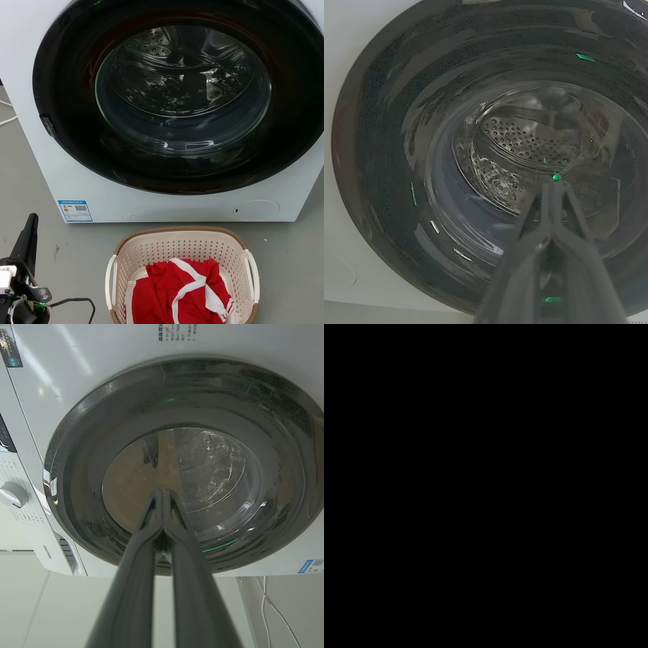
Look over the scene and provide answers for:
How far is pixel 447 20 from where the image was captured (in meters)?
0.33

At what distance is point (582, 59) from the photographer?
11.98 inches

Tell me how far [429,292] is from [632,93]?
0.40m

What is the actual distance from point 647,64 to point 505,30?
5.44 inches

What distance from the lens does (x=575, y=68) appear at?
0.31 m

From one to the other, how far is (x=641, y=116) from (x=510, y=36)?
0.507 feet

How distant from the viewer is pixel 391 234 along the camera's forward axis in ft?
1.53

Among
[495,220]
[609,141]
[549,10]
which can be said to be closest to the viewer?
[549,10]

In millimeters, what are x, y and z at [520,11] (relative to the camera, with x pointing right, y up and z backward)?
(32, 139, -300)

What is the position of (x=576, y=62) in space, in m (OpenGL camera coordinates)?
(0.089, 0.099, -0.310)

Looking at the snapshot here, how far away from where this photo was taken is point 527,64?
33.0cm

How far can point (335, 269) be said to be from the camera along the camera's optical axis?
599 mm

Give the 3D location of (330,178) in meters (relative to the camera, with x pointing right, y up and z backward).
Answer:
(-0.210, -0.023, -0.494)

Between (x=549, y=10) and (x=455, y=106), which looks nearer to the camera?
(x=549, y=10)

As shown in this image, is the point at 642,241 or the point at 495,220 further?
the point at 495,220

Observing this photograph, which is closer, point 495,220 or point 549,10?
point 549,10

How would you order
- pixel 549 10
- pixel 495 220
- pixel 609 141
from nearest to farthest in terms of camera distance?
pixel 549 10
pixel 609 141
pixel 495 220

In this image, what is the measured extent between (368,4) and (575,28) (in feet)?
0.70

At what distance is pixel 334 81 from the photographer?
414 mm

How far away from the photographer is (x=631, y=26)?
0.880 feet

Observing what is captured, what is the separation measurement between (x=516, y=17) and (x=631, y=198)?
26.7cm

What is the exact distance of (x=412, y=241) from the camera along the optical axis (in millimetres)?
472

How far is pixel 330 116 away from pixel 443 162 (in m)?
0.14
